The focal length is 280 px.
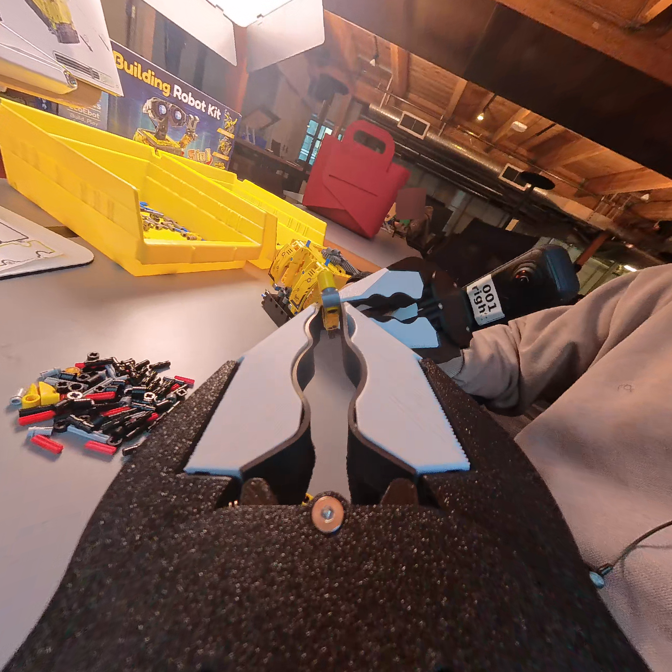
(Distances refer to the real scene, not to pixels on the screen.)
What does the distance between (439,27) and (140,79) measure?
419.1cm

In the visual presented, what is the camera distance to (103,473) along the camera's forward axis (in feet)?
0.530

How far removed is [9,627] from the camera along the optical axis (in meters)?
0.108

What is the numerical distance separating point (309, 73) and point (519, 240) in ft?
16.089

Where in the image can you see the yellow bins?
[145, 203]

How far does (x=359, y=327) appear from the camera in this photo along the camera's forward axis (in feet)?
0.375

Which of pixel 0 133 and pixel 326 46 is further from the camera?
pixel 326 46

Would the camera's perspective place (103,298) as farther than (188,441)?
Yes

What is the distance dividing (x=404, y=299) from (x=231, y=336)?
0.199 m

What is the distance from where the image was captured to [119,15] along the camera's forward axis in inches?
17.67

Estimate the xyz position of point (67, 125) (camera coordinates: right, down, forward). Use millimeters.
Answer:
(-392, -308, 412)

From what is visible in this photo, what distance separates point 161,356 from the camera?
0.826 ft

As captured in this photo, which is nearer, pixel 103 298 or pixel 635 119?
pixel 103 298

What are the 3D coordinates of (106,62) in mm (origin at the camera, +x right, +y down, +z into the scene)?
(-248, -297, 305)

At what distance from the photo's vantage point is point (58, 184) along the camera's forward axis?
13.19 inches

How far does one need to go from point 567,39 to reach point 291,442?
4.589 m

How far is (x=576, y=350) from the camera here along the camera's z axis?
12.81 inches

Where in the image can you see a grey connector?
(330,295)

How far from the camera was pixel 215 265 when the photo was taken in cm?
43.3
